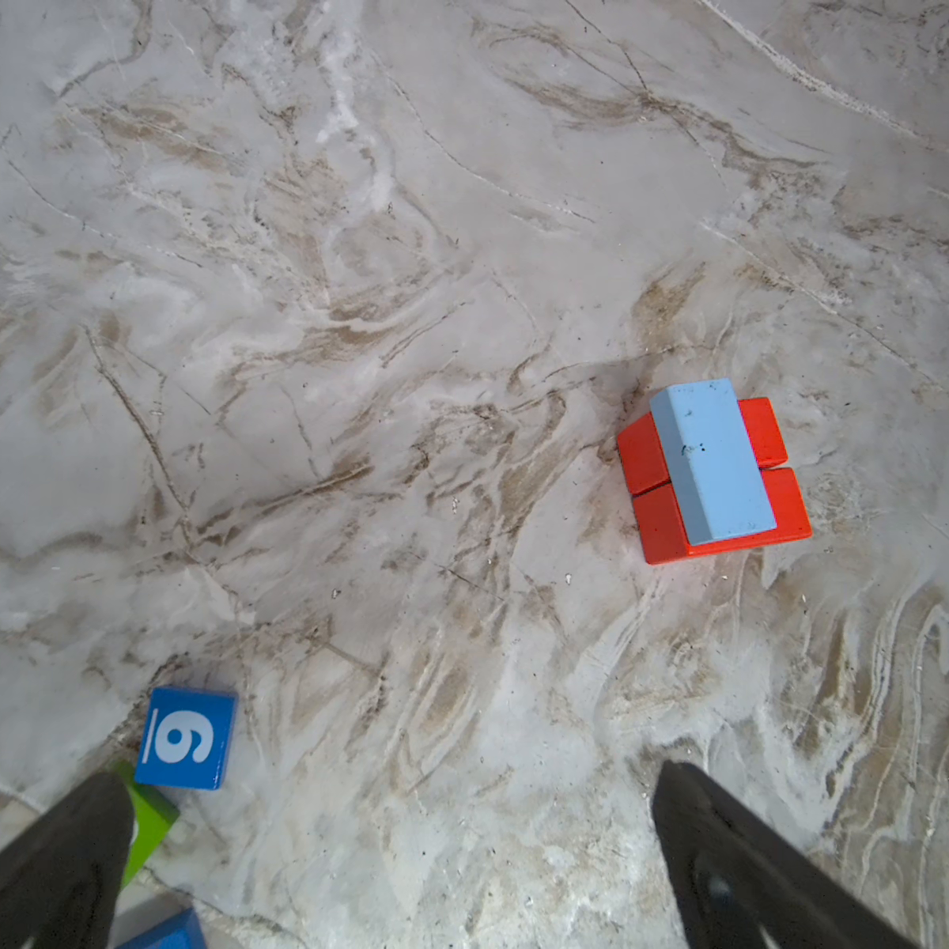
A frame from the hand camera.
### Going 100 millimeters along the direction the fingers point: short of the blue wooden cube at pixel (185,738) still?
Nope

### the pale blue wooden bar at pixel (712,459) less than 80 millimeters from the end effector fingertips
Nope

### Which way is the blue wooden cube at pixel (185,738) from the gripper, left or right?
Left

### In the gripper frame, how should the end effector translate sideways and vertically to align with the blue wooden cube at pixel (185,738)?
74 millimeters left / 71 millimeters down

